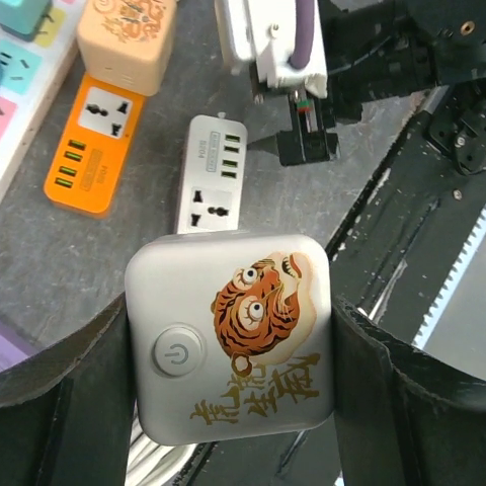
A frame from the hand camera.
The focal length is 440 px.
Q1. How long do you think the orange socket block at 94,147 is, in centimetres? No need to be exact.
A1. 10 cm.

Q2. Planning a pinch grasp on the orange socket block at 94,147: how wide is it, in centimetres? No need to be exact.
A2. 5 cm.

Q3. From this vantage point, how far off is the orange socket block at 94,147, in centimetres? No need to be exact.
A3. 34 cm.

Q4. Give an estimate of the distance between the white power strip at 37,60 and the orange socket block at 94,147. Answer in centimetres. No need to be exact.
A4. 8 cm.

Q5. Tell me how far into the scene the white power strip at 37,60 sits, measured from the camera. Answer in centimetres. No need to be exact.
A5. 33 cm.

